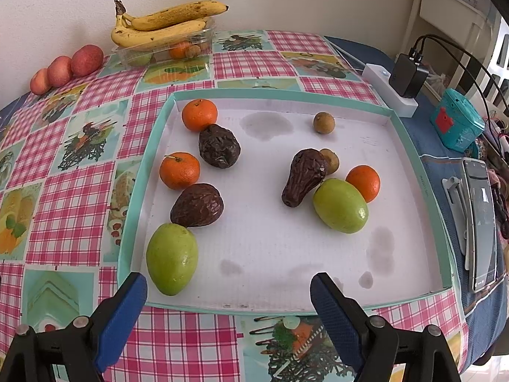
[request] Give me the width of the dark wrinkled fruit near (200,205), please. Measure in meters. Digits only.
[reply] 0.042
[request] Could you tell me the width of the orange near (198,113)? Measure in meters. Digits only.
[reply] 0.039
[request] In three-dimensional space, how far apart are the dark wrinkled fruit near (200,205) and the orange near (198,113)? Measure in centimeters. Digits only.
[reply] 10.9
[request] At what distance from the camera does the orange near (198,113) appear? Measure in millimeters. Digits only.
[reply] 220
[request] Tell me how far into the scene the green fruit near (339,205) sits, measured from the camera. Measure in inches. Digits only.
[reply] 6.4
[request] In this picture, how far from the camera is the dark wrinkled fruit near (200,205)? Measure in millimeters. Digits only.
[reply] 174
